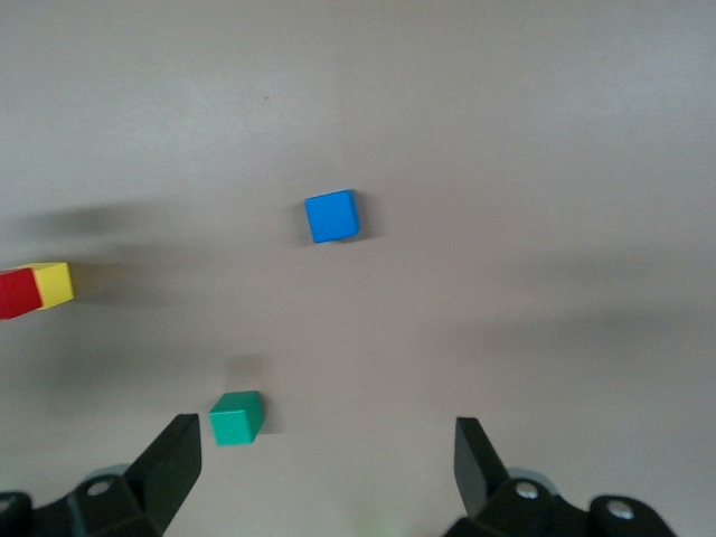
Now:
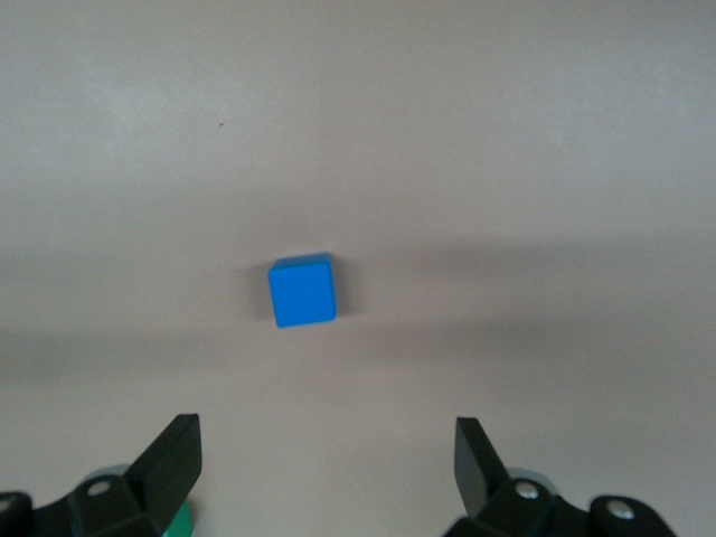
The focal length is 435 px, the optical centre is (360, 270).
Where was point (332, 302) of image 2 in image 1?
[355, 219]
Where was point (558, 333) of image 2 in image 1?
[547, 244]
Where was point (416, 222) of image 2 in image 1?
[418, 158]
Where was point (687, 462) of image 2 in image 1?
[678, 355]
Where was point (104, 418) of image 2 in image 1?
[195, 330]
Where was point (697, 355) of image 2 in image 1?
[677, 256]
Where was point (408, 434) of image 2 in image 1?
[427, 336]
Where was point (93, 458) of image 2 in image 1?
[189, 361]
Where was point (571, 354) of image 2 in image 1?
[560, 261]
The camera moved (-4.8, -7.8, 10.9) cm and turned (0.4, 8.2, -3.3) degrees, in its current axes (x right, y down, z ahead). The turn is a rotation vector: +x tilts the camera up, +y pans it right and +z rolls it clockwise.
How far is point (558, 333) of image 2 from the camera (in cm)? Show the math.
Match in image 1: (547, 244)
Lens distortion: small
Corrected for the turn = (547, 244) rotated by (-0.4, -8.2, 3.3) degrees = (478, 257)
Disparity in x = 478 - 558 = -80 px
Pixels from centre = 478 - 360 = 118 px
Depth = (focal length * move right - pixels from centre * move ahead) / disparity = (435 * (-4.8) - 118 * 10.9) / (-80) = (-2088 - 1286.2) / (-80) = -3374.2 / (-80) = 42.2 cm
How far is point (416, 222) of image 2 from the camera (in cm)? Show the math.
Match in image 1: (418, 158)
Lens distortion: small
Corrected for the turn = (418, 158) rotated by (-0.4, -8.2, 3.3) degrees = (362, 164)
Disparity in y = 164 - 222 = -58 px
Pixels from centre = 164 - 270 = -106 px
Depth = (focal length * move down - pixels from centre * move ahead) / disparity = (435 * (-7.8) - (-106) * 10.9) / (-58) = (-3393 - (-1155.4)) / (-58) = -2237.6 / (-58) = 38.6 cm
